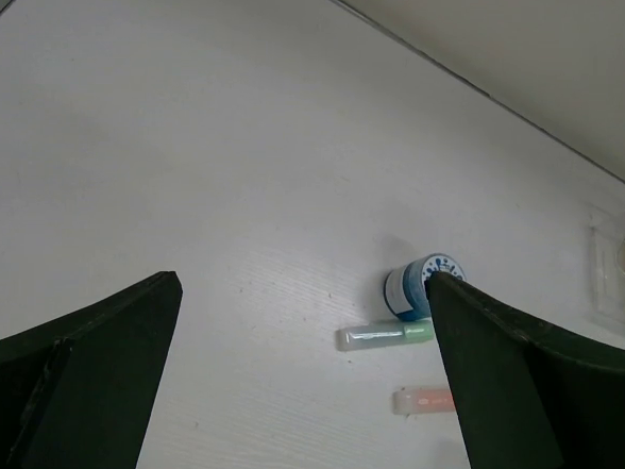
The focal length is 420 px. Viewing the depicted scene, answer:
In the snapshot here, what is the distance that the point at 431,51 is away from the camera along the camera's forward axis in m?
0.649

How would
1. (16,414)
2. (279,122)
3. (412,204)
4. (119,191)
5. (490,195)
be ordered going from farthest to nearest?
1. (490,195)
2. (412,204)
3. (279,122)
4. (119,191)
5. (16,414)

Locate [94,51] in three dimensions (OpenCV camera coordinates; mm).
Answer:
(-229, -191, 435)

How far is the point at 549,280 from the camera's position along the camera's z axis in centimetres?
59.2

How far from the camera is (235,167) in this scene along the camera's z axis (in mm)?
455

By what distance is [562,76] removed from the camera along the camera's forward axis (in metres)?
0.626

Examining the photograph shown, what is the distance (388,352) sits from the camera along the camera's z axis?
458 millimetres

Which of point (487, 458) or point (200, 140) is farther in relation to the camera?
point (200, 140)

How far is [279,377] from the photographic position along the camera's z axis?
0.404 meters

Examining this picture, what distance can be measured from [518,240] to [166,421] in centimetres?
50.7

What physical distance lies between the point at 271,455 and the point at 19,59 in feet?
1.469

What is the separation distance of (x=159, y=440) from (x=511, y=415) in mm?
341

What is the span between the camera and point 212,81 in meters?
0.478

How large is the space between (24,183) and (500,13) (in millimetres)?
615

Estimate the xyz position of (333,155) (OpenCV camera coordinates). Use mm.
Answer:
(25, -96, 511)

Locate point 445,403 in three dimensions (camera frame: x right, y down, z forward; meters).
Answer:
(0.151, 0.191, 0.464)

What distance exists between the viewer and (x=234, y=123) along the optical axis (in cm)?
47.2

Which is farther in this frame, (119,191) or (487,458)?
(119,191)

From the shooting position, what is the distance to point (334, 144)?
51.7 cm

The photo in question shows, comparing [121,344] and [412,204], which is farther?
[412,204]

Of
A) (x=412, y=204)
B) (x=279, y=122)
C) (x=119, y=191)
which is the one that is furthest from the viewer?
(x=412, y=204)

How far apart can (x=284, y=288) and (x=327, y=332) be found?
65mm

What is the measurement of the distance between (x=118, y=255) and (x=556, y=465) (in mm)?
381
